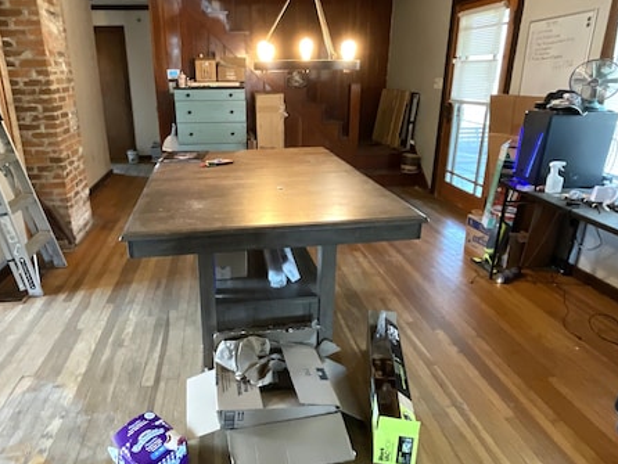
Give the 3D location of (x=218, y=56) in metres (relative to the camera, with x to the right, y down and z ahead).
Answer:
(-1.17, -2.25, 4.87)

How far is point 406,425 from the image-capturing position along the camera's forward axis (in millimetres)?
1564

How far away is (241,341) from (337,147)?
12.3 feet

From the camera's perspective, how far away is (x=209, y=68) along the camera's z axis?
4.65m

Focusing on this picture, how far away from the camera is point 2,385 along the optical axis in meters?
1.85

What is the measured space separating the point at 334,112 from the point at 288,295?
432 cm

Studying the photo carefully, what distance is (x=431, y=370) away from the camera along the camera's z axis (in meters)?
2.16

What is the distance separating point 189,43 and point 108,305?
11.6 ft

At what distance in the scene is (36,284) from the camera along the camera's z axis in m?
2.58

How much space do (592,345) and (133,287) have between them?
110 inches

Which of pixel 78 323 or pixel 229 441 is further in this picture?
pixel 78 323

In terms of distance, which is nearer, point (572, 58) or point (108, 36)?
point (572, 58)

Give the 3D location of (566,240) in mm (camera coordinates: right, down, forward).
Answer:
(1827, 42, 3145)

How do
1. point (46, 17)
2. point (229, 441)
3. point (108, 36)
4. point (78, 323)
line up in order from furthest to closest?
point (108, 36), point (46, 17), point (78, 323), point (229, 441)

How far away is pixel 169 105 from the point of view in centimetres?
470

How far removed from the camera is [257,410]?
161cm

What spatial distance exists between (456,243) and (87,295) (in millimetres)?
2988

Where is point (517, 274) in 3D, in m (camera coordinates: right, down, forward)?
(1.47, 0.29, 3.11)

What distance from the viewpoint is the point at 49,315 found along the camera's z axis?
2.41 metres

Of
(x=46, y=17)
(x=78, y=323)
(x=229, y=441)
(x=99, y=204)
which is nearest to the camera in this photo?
(x=229, y=441)

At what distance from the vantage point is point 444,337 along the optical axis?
7.92ft

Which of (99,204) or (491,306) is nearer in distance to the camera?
(491,306)

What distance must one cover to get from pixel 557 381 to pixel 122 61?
21.4 ft
